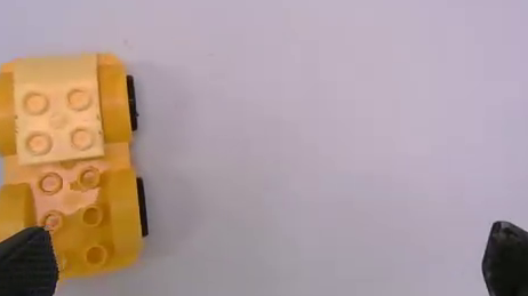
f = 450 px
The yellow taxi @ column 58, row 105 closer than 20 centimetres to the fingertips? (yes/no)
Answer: Yes.
